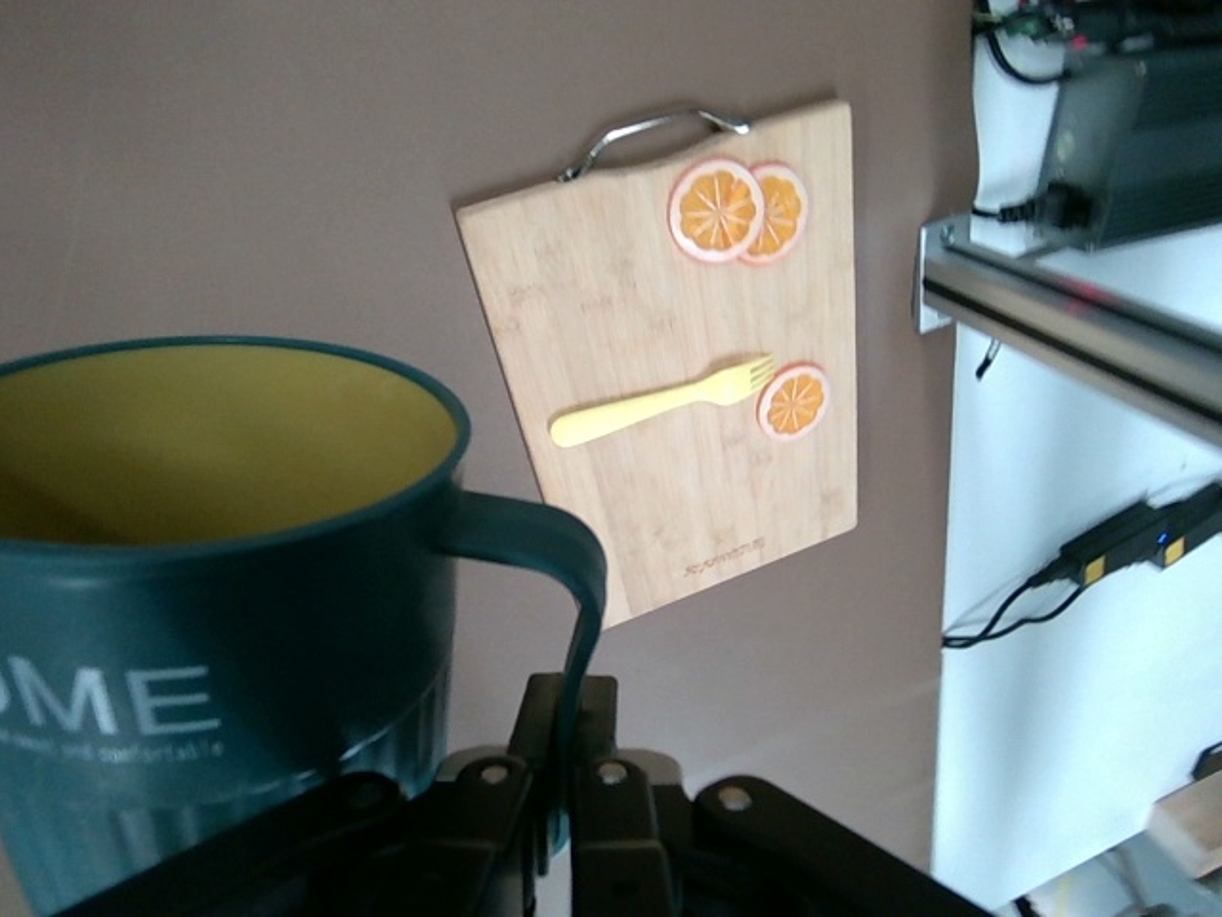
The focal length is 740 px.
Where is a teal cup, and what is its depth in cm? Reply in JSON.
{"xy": [239, 516], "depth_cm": 15.8}
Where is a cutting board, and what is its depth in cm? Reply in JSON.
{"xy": [604, 314], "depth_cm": 44.4}
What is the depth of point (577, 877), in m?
0.089
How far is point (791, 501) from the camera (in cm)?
57.5
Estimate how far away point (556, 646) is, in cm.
59.2
